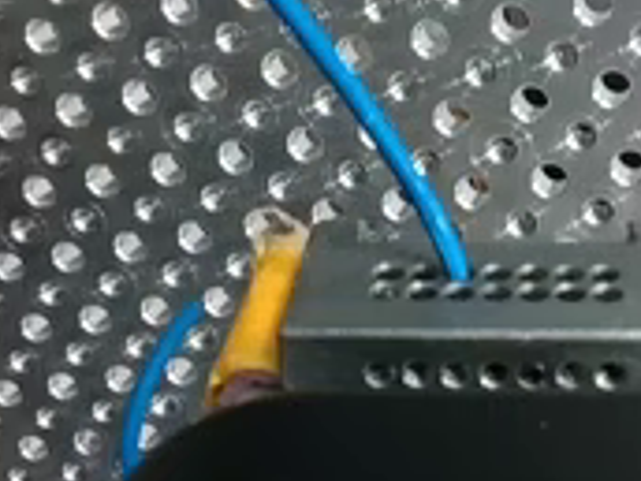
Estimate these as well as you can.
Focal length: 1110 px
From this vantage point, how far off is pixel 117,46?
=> ~294 millimeters
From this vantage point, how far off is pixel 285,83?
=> ~284 millimeters
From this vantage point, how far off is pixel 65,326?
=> ~341 millimeters
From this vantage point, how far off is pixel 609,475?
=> ~79 millimeters
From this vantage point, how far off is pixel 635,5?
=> ~244 millimeters
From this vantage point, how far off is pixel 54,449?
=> ~365 millimeters
